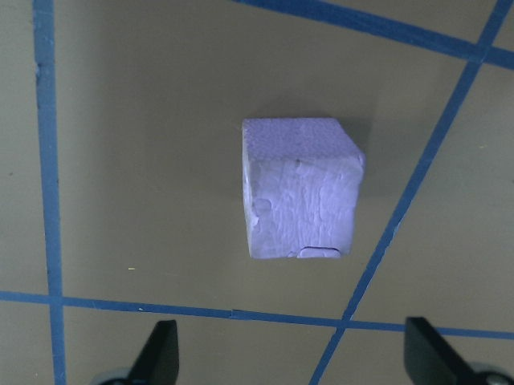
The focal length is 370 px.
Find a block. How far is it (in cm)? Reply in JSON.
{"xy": [300, 188], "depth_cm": 18.4}
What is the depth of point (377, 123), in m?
0.236
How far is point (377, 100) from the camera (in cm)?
22.8
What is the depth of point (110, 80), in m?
0.207
